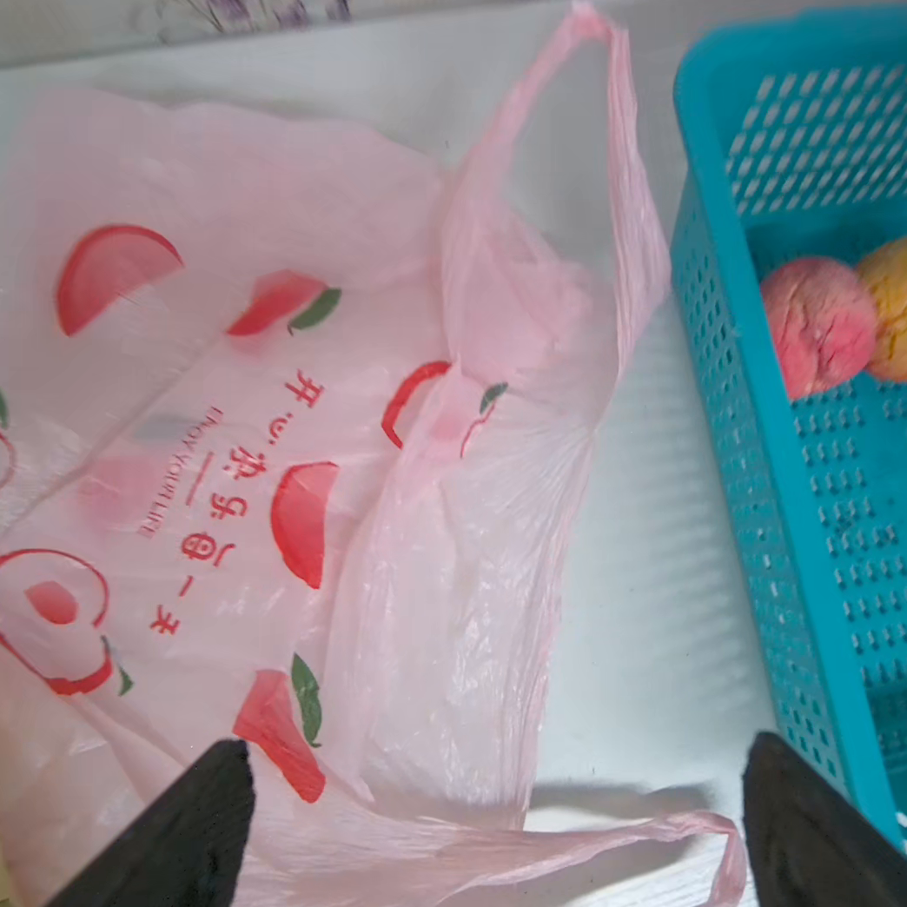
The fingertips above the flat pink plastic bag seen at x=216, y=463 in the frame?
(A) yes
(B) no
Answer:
B
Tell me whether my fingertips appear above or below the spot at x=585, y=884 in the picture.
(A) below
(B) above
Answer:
B
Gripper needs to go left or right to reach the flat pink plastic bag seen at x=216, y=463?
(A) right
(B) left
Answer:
B
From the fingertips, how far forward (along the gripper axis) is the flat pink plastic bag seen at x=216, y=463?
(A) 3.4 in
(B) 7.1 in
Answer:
B
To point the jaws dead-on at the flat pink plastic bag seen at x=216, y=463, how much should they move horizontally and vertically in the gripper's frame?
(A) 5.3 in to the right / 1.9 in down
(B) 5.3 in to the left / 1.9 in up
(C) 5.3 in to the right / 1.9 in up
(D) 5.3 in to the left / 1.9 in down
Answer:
D
